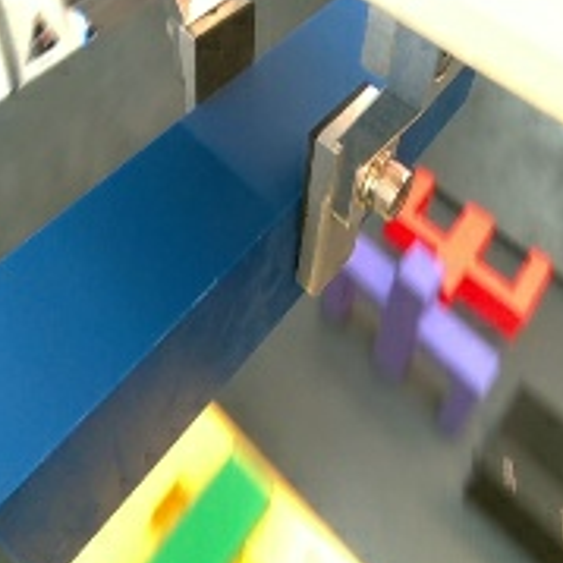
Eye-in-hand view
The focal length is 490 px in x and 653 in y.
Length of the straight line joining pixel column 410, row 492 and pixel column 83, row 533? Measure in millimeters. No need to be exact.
351
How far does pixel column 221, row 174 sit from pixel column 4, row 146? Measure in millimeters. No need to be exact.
315
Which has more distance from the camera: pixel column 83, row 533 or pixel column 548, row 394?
pixel column 548, row 394
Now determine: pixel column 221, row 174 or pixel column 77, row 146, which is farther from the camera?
pixel column 77, row 146
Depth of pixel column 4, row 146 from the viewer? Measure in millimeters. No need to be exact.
374
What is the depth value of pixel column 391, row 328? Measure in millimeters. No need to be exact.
449
